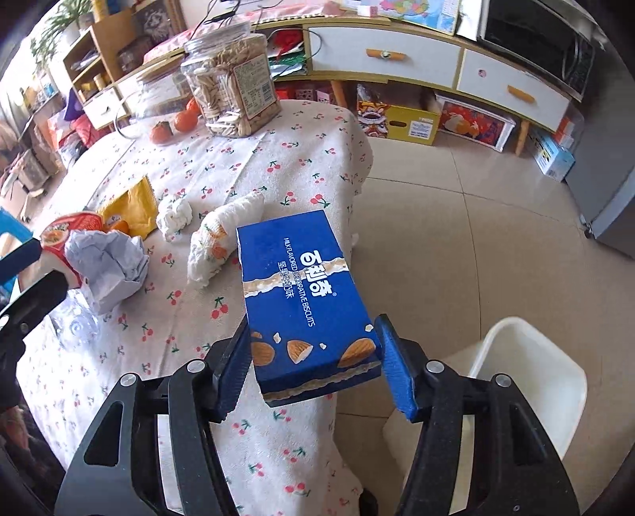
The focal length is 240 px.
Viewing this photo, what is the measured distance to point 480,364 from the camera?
179mm

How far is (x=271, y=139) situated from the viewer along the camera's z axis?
0.865 ft

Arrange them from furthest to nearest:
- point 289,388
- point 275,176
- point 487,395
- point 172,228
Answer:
1. point 275,176
2. point 172,228
3. point 289,388
4. point 487,395

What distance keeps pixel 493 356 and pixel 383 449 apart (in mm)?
294

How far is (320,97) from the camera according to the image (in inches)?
31.57

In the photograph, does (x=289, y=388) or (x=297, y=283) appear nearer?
(x=289, y=388)

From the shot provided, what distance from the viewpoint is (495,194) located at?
610 mm

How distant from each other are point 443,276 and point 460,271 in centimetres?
5.2

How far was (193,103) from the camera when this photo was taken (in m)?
0.28

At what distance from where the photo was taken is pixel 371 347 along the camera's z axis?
0.10m

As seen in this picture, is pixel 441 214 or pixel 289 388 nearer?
pixel 289 388

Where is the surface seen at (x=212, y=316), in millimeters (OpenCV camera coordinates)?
(-79, 44, 170)

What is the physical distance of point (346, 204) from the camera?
224 millimetres

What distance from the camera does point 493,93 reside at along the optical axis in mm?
510

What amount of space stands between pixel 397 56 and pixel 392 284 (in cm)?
67.6

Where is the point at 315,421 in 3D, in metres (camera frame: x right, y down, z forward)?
(-0.001, 0.106, 0.135)

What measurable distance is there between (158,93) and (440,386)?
427 mm

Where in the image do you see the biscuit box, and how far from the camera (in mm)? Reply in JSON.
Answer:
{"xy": [301, 293], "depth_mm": 115}
